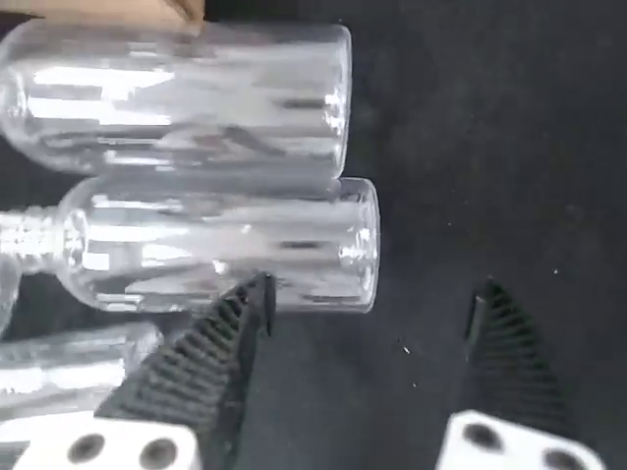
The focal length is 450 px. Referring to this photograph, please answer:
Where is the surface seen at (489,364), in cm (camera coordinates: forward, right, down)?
(9.6, 3.7, 2.7)

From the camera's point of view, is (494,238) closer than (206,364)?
No

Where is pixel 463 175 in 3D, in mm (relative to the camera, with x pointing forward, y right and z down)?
(158, 53, -21)

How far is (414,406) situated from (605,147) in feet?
0.388

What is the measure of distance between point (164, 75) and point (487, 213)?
0.117 metres

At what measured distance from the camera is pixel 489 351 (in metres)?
0.100

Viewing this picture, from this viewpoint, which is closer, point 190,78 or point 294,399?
point 190,78

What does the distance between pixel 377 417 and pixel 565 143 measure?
124 millimetres

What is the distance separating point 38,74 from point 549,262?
177 mm

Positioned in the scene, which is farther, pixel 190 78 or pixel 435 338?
pixel 435 338

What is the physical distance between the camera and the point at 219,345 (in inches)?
4.01

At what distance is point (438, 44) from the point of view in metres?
0.148

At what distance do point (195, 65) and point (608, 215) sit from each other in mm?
150

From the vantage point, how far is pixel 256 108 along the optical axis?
12.5 cm

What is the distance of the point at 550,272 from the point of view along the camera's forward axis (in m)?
0.167

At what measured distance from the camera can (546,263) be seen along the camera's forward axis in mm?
166

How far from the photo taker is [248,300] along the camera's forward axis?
118mm

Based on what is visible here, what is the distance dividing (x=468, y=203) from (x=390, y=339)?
0.059 m

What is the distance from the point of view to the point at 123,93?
0.407 ft

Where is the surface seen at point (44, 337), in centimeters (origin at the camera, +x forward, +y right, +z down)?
(16.0, -9.7, 3.7)

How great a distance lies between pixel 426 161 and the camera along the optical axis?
15.7 centimetres
